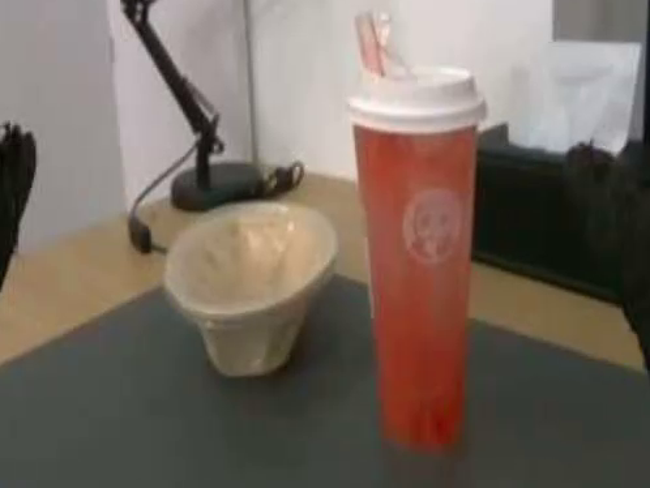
Of the spot at pixel (175, 234) and the spot at pixel (452, 155), the camera is farther from the spot at pixel (175, 234).
From the lens, the spot at pixel (266, 341) is about 0.510 m away.
Out of the spot at pixel (571, 368) and the spot at pixel (239, 119), the one further from the camera is the spot at pixel (239, 119).
